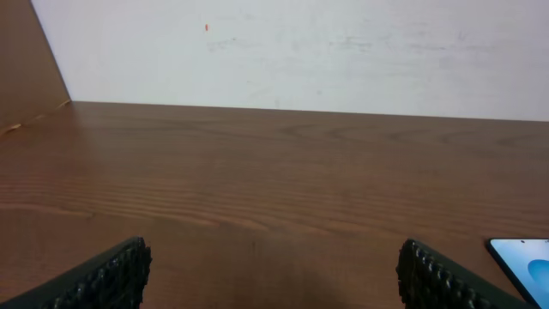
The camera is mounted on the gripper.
Measured from the fingertips in the gripper frame, the phone lies 251 mm right, 144 mm down and 139 mm forward.
